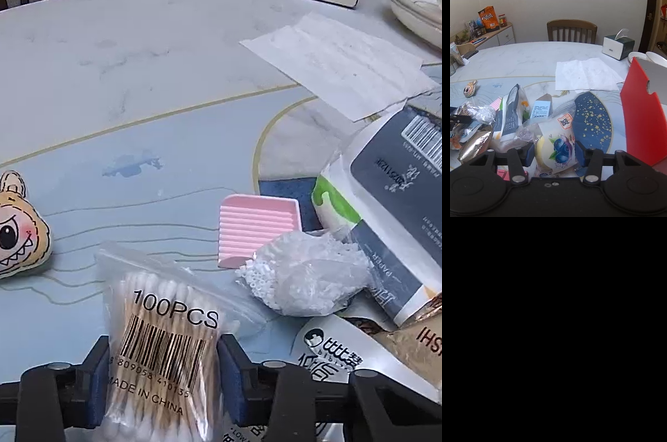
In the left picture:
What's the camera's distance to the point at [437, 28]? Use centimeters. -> About 42.0cm from the camera.
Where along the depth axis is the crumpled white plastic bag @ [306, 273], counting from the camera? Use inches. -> That's 6.9in.
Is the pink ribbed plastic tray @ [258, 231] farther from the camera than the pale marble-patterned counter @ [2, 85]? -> No
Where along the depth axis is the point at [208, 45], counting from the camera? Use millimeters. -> About 375mm.
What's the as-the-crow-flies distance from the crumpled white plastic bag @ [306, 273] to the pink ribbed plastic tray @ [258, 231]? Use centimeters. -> Roughly 5.4cm in a straight line.
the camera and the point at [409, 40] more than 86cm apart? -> No
